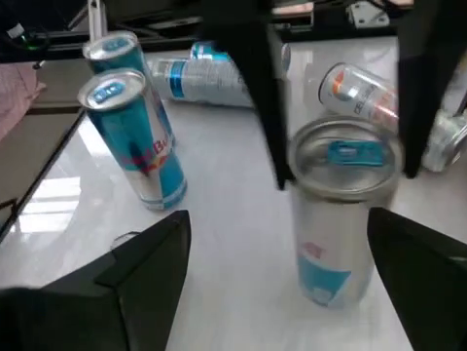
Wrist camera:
**If the blue can at column 112, row 53 were nudged slightly rightward in the image, would it get farther sideways from the silver can at column 343, row 157?**
no

**If the silver can at column 343, row 157 were stacked directly on top of the blue can at column 112, row 53, which way would the silver can at column 343, row 157 have to shift sideways in the image: left or right?**
left

**If you slide a sheet of paper up over the printed photo from its bottom edge, which of the silver can at column 343, row 157 or the blue can at column 112, row 53 gets hidden first?**
the silver can

**In a top-to-bottom list of what's in the photo, would the silver can at column 343, row 157 be placed ahead of the blue can at column 112, row 53?**
no

